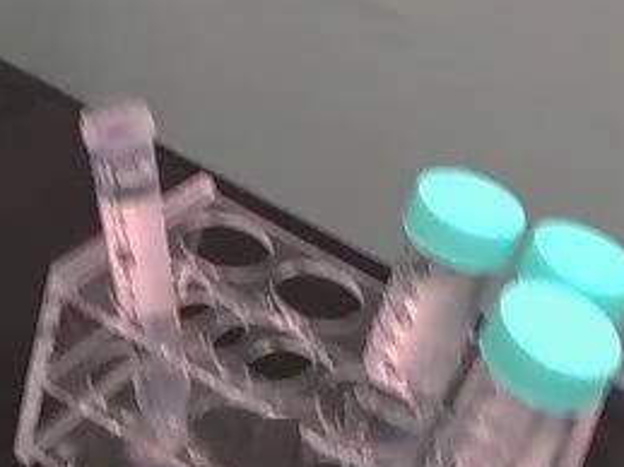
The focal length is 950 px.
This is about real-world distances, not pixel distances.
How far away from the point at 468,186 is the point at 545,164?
516 millimetres

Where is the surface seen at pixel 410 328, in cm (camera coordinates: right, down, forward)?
(3.0, 2.8, 28.4)

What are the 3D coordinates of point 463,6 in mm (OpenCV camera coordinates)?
(123, -185, 749)

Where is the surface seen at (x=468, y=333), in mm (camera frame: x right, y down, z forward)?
(47, 30, 286)

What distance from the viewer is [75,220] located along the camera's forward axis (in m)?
0.42

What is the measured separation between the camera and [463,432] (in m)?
0.25

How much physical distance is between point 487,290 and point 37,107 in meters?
0.29

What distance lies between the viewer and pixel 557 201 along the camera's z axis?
78.4cm

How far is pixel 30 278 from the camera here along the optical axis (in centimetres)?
38.6

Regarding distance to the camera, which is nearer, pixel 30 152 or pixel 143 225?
pixel 143 225

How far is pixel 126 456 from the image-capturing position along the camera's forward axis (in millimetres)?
318

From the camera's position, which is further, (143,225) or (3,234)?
(3,234)

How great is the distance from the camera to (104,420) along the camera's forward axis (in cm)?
30.6

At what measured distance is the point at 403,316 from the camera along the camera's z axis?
283mm

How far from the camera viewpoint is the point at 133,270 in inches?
10.95

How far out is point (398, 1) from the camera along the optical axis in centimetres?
77.4

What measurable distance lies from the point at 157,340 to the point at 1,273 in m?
0.12

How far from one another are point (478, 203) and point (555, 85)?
1.644 ft

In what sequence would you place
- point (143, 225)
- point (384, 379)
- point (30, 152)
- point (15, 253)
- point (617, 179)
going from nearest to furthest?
point (143, 225), point (384, 379), point (15, 253), point (30, 152), point (617, 179)

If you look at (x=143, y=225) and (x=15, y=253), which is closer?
(x=143, y=225)

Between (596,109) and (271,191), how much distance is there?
0.33 metres

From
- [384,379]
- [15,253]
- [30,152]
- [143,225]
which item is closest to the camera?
[143,225]

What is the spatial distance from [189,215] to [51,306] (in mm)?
62
